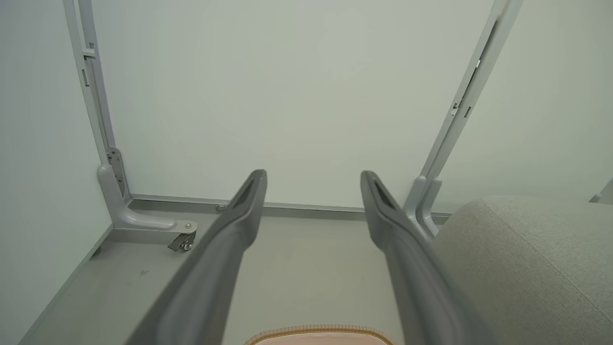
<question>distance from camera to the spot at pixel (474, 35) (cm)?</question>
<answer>58.7 centimetres.</answer>
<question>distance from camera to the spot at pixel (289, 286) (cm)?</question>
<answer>60.1 centimetres.</answer>
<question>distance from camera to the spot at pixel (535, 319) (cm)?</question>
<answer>36.4 centimetres.</answer>
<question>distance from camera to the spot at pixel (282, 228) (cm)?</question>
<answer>77.1 centimetres.</answer>
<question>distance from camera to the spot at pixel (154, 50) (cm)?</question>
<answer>50.7 centimetres.</answer>
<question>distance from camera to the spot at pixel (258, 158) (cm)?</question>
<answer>67.8 centimetres.</answer>
